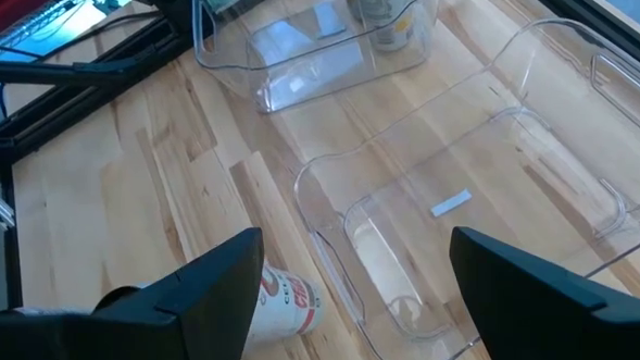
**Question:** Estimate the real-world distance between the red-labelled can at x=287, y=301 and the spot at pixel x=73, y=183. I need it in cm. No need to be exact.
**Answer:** 42

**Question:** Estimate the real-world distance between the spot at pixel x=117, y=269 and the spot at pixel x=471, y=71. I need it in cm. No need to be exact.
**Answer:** 47

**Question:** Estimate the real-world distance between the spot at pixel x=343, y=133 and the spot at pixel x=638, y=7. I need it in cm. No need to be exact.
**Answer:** 33

